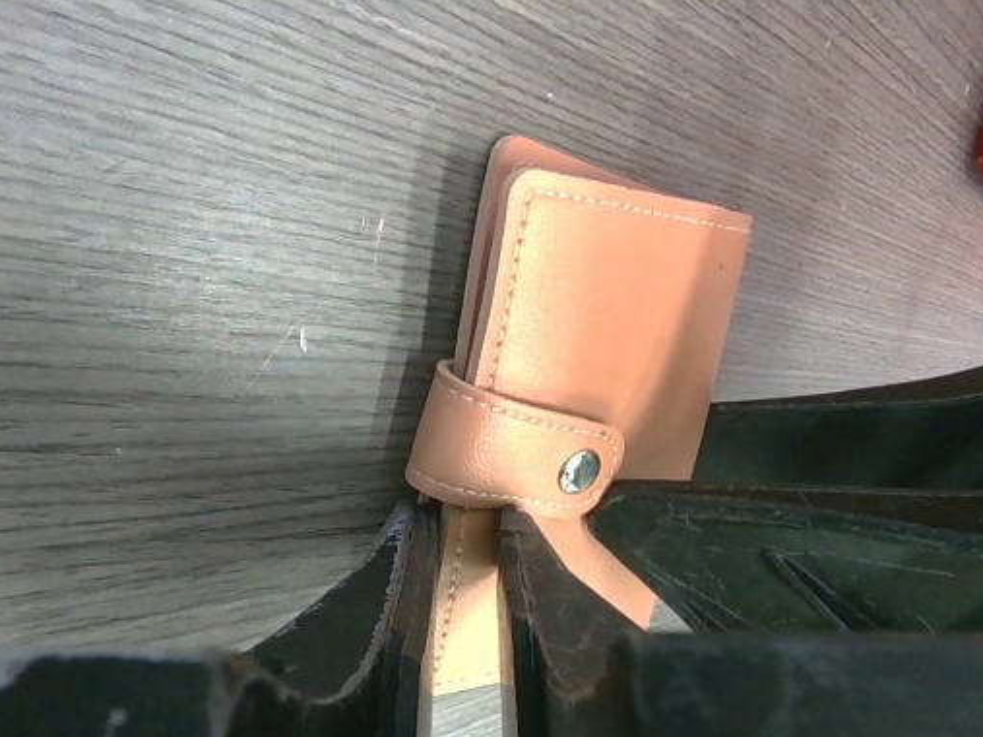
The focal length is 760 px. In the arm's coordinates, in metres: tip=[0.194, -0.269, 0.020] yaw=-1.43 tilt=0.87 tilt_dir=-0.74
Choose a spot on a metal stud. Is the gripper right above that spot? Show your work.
Metal stud: at (580, 472)
Where the gripper would land: (463, 529)
Offset right in the image ≈ 0.019 m
Offset up in the image ≈ 0.011 m
Image right, in the arm's axes = (cos(yaw), sin(yaw)) = (cos(-1.43), sin(-1.43)) = (0.140, -0.990)
Image up, in the arm's axes = (-sin(yaw), cos(yaw)) = (0.990, 0.140)
Move = offset right · image right + offset up · image up = 0.019 · (0.140, -0.990) + 0.011 · (0.990, 0.140) = (0.014, -0.017) m
Goal = tip + move = (0.194, -0.269) + (0.014, -0.017) = (0.208, -0.286) m
Length of the move = √(0.014² + (-0.017)²) = 0.022 m
Lined up (within 0.02 m)? 0.022 ≥ 0.02, so no
